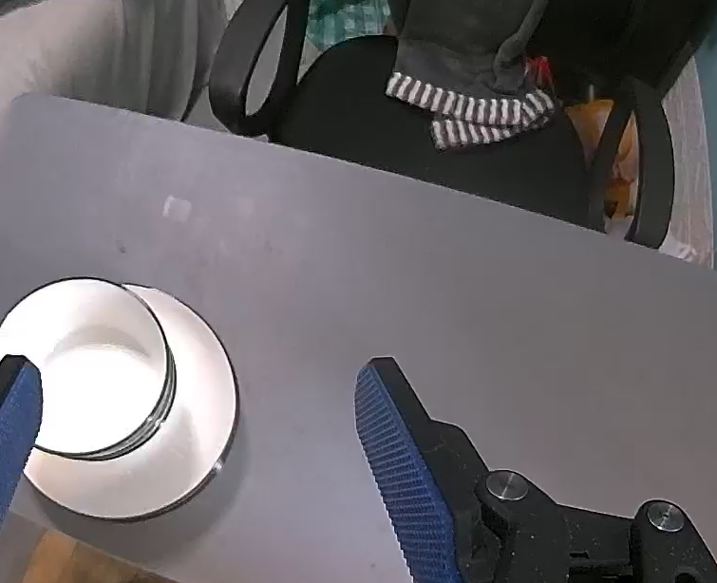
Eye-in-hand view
What is the distance between the camera and the plate at (197, 416)? No need to be exact. -> From the viewpoint of this photo, the plate at (197, 416) is 396 millimeters away.
Can you tell how much farther the camera is from the point at (9, 210) than from the point at (75, 512)? No need to be exact. -> The extra depth of the point at (9, 210) over the point at (75, 512) is 115 millimeters.
How far into the scene is the point at (271, 356), counting from the camera? No need to be exact. -> The point at (271, 356) is at a depth of 465 millimeters.
The plate at (197, 416) from the point at (9, 210), distance? No need to be exact. -> Between the plate at (197, 416) and the point at (9, 210), the distance is 277 millimeters.
Which object has the greater depth, the point at (152, 528) or the point at (496, 328)? -> Comparing the point at (152, 528) with the point at (496, 328), the object at greater depth is the point at (496, 328).
